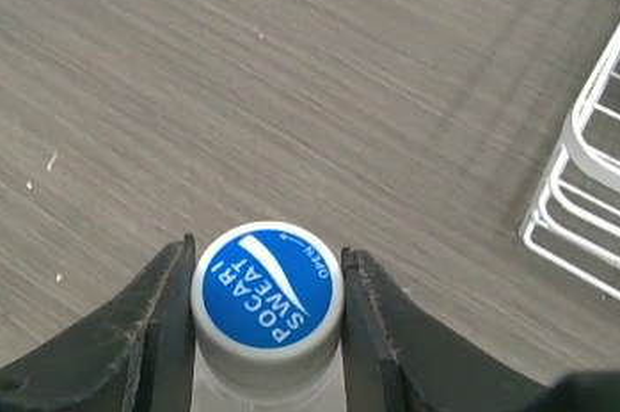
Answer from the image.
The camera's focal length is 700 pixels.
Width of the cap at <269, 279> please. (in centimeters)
2.7 centimeters
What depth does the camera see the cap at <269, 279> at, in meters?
0.129 meters
